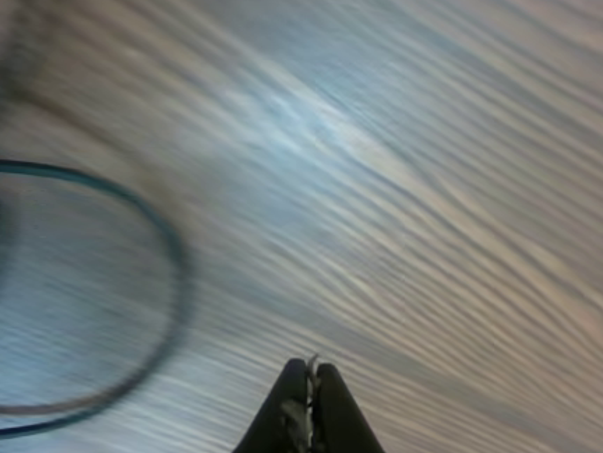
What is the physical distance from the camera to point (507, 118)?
0.604 feet

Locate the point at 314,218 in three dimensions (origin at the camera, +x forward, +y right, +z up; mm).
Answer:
(174, 5, 3)

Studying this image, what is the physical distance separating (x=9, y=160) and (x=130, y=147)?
3.6 cm

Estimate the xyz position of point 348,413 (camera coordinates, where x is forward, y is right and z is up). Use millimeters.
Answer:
(70, 7, -29)

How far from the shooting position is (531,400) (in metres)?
0.230

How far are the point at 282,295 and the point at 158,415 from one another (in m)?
0.067

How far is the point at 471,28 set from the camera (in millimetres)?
170

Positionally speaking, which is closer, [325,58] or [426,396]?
[325,58]

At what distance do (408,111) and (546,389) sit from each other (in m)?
0.165

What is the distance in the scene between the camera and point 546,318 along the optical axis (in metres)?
0.217

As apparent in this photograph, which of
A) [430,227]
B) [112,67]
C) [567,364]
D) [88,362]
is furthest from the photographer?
[567,364]

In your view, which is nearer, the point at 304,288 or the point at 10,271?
the point at 10,271

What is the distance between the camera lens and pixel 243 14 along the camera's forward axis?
5.88 inches

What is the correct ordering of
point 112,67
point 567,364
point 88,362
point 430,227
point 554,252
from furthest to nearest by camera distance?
point 567,364 > point 554,252 > point 430,227 > point 88,362 > point 112,67

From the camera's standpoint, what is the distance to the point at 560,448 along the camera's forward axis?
0.245m

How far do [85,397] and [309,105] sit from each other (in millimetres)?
135

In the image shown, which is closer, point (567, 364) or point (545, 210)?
point (545, 210)

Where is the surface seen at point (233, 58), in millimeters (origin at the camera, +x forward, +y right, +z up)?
(152, -23, 56)

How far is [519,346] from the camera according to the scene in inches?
8.57

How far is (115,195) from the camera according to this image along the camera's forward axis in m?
0.154

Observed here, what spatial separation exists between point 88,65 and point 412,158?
0.118 metres

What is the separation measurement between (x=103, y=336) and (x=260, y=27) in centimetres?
12.1

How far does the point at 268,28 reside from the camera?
15.3cm
